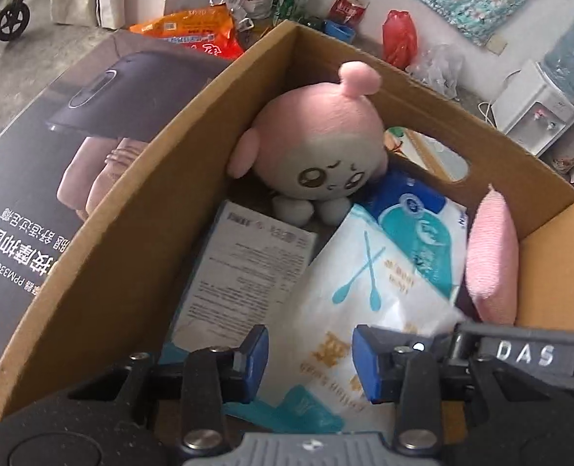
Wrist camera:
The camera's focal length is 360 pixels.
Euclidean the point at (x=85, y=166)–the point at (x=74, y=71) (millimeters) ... 175
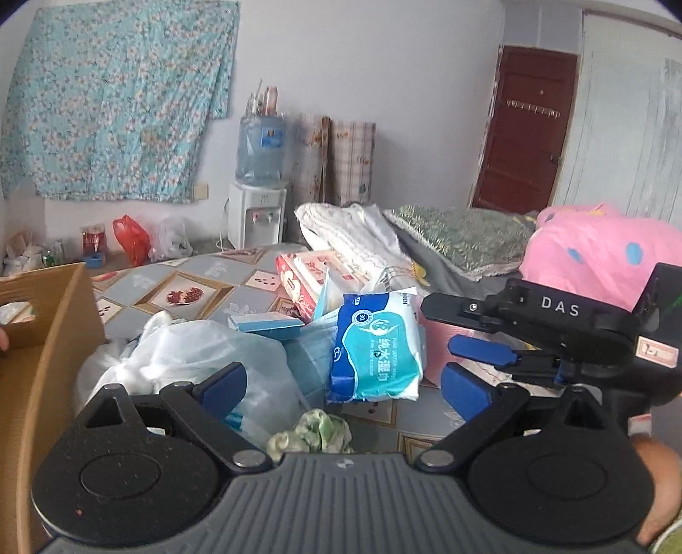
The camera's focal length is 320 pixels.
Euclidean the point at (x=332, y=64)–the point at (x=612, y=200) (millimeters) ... 2192
